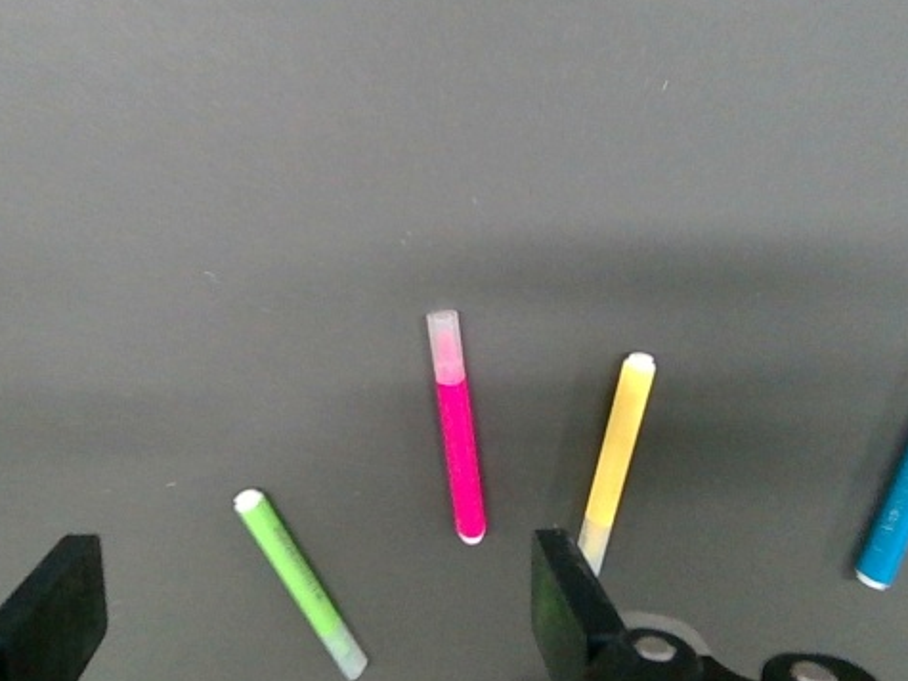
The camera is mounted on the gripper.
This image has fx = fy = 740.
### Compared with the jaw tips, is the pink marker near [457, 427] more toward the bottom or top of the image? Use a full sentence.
The pink marker near [457, 427] is nearer the top of the image than the jaw tips.

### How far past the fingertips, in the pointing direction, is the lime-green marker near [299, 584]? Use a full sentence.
For the fingertips to be even with the lime-green marker near [299, 584], the arm must advance 239 millimeters.

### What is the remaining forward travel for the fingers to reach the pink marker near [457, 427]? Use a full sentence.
The forward distance from the fingertips along the gripper's pointing direction to the pink marker near [457, 427] is 219 millimeters.

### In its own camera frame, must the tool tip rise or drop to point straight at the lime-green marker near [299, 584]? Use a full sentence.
For the fingers to point right at the lime-green marker near [299, 584], the wrist-cam view says move down.

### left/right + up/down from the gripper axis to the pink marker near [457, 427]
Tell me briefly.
Shift 57 millimeters to the right and 23 millimeters down.

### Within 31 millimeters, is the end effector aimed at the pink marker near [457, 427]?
no

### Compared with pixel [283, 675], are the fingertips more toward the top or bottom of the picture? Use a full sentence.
The fingertips are closer to the top edge than pixel [283, 675].

